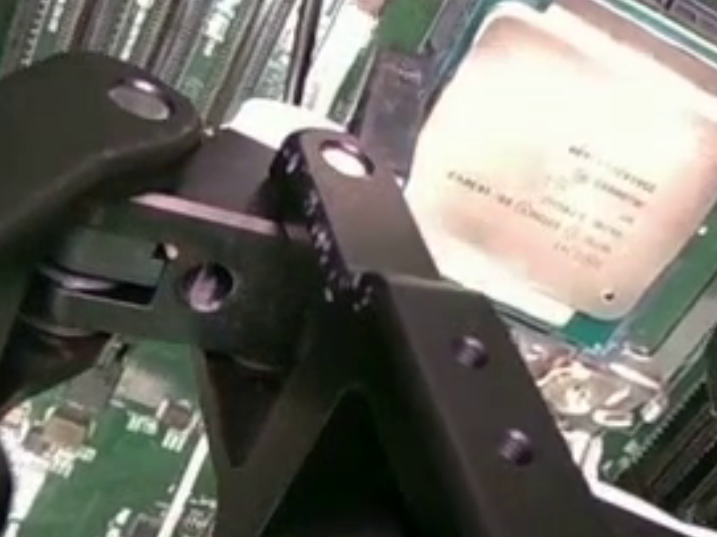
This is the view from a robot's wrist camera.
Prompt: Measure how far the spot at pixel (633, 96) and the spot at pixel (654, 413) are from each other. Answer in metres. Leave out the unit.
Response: 0.062

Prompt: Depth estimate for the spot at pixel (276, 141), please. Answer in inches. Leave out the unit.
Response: 4.6

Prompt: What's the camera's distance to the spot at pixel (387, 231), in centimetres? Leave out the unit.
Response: 10.1

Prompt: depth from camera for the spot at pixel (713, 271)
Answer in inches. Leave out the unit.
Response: 6.3

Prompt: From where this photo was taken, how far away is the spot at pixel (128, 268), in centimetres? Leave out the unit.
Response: 10.1

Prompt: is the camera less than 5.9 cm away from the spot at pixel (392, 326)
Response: Nope

